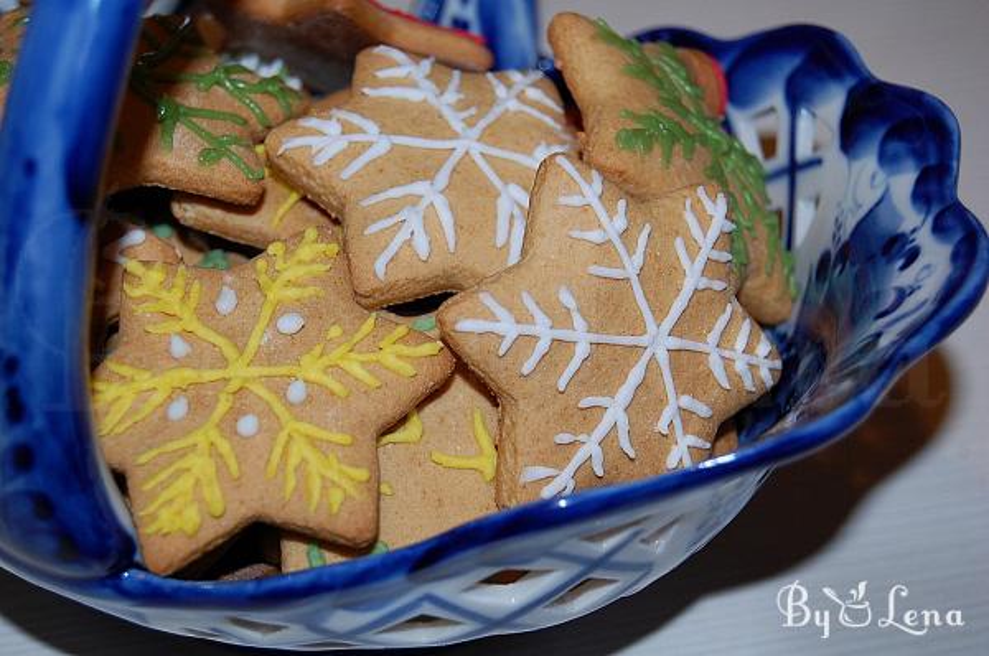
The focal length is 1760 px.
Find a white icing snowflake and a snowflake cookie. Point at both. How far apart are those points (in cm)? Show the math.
White icing snowflake: at (643, 342), depth ≈ 38.6 cm
Snowflake cookie: at (254, 399), depth ≈ 37.3 cm
Gap in the image plane ≈ 8.4 cm
Depth gap = 38.6 - 37.3 = 1.3 cm
Distance = sqrt(gap in the image plane^2 + depth gap^2) = sqrt(8.4^2 + 1.3^2) = 8.5 cm
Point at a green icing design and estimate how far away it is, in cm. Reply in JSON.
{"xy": [696, 135], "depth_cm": 42.3}
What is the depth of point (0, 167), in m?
0.321
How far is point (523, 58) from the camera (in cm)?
47.5
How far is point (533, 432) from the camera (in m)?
0.375
